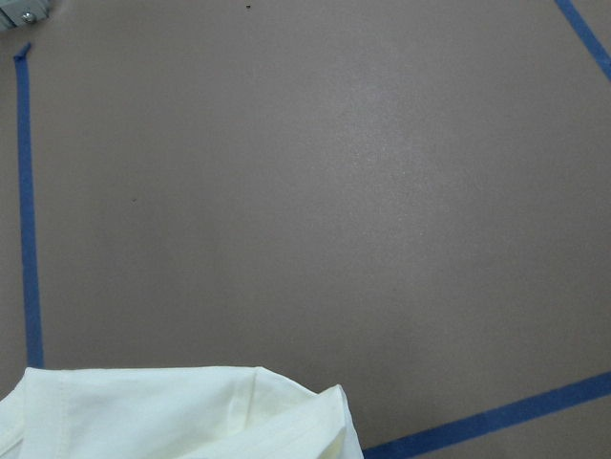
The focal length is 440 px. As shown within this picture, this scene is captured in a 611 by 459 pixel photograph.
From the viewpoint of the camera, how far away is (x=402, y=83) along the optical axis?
30.3 cm

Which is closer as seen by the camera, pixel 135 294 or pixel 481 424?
pixel 481 424

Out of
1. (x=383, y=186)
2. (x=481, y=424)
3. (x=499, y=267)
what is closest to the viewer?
(x=481, y=424)

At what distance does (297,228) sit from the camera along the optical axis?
0.273m

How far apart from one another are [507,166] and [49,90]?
1.096 ft

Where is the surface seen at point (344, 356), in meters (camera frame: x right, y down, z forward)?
(0.021, 0.070, 0.243)

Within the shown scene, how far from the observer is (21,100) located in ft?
1.103

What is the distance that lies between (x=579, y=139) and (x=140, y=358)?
0.296 m

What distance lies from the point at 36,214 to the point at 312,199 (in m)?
0.187

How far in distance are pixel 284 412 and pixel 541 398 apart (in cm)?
13.2

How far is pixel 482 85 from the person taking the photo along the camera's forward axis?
295 millimetres

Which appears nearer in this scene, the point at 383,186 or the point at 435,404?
the point at 435,404

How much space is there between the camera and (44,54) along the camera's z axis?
35.1 cm

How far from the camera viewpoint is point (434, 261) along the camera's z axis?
256 mm

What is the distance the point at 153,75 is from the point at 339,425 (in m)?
0.273

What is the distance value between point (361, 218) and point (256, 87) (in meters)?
0.126

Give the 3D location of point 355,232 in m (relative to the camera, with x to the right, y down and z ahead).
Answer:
(0.030, 0.003, 0.268)

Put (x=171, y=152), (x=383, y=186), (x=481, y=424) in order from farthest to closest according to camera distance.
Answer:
(x=171, y=152) > (x=383, y=186) > (x=481, y=424)

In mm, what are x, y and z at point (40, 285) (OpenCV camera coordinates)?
(-168, 36, 278)

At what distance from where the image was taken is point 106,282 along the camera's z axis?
274 millimetres

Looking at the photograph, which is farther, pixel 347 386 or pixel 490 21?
pixel 490 21

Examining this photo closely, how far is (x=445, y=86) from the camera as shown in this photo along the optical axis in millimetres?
298

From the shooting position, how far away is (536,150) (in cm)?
27.4
